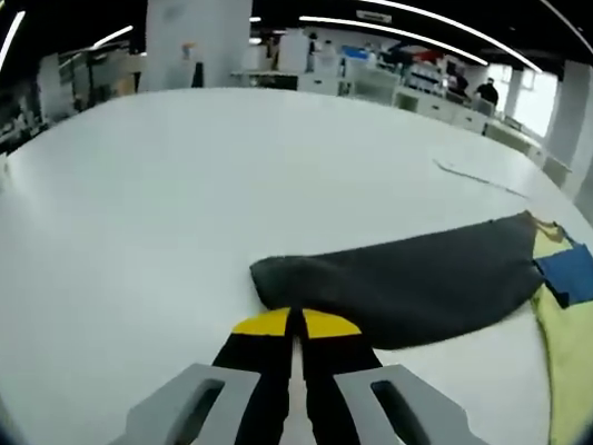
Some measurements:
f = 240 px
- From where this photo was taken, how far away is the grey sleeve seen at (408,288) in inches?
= 6.7
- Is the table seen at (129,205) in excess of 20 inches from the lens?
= no
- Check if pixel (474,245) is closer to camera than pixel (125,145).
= yes
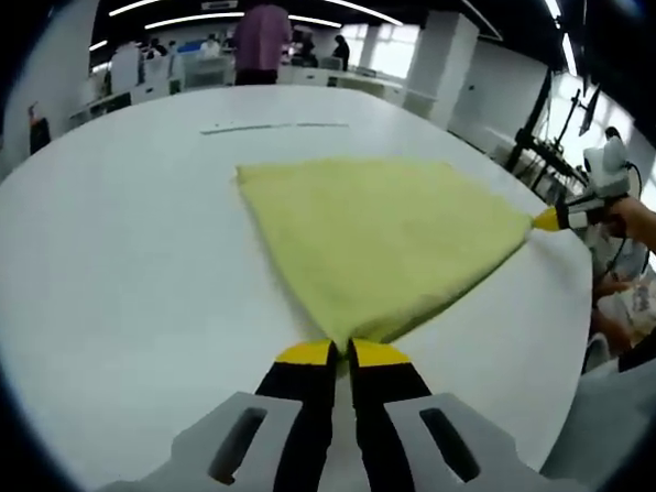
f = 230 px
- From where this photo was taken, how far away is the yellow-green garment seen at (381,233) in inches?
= 7.6
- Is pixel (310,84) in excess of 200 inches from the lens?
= no
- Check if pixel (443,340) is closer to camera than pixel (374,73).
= yes
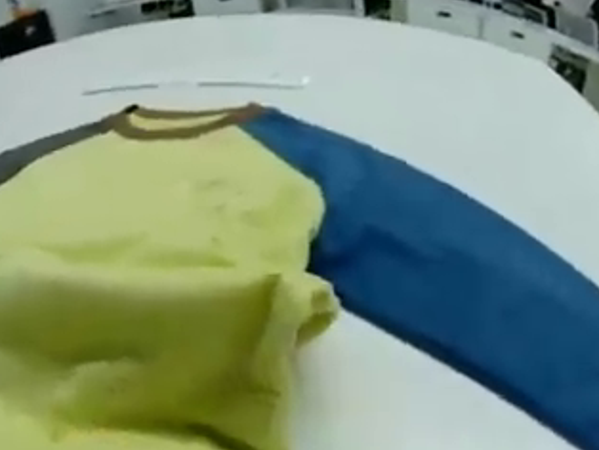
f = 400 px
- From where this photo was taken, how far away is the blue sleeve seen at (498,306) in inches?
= 7.2
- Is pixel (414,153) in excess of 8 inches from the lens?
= yes
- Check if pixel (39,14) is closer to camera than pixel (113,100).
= no
